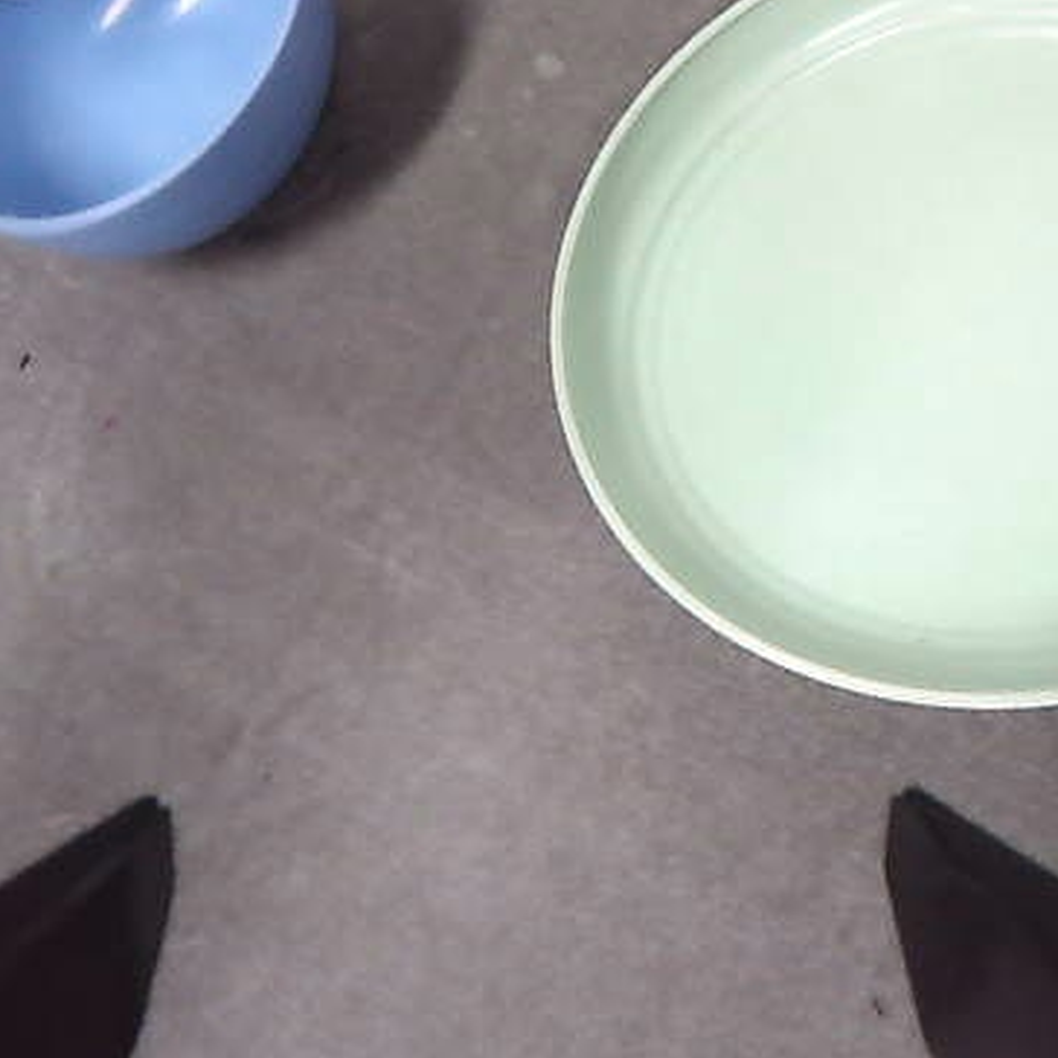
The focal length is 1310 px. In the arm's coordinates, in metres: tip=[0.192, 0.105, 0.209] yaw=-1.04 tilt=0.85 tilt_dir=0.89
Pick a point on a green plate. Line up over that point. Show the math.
Green plate: pixel (992, 321)
Where the gripper would land: (846, 980)
Error right in the image: about 0.049 m
Error up in the image: about 0.150 m
Image right, in the arm's axes = (cos(yaw), sin(yaw)) = (cos(-1.04), sin(-1.04)) = (0.506, -0.862)
Image up, in the arm's axes = (-sin(yaw), cos(yaw)) = (0.862, 0.506)
Move = error right * image right + error up * image up = 0.049 * (0.506, -0.862) + 0.150 * (0.862, 0.506) = (0.154, 0.034) m
New position = tip + move = (0.192, 0.105) + (0.154, 0.034) = (0.346, 0.139) m
Distance to move = sqrt(0.154^2 + 0.034^2) = 0.158 m
Lined up to begin with (within 0.02 m)? 0.158 >= 0.02, so no
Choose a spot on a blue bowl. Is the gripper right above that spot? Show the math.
Blue bowl: pixel (114, 111)
Where the gripper would land: (846, 980)
Error right in the image: about -0.204 m
Error up in the image: about 0.266 m
Image right, in the arm's axes = (cos(yaw), sin(yaw)) = (cos(-1.04), sin(-1.04)) = (0.506, -0.862)
Image up, in the arm's axes = (-sin(yaw), cos(yaw)) = (0.862, 0.506)
Move = error right * image right + error up * image up = -0.204 * (0.506, -0.862) + 0.266 * (0.862, 0.506) = (0.126, 0.310) m
New position = tip + move = (0.192, 0.105) + (0.126, 0.310) = (0.318, 0.415) m
Distance to move = sqrt(0.126^2 + 0.310^2) = 0.335 m
Lined up (within 0.02 m)? 0.335 >= 0.02, so no
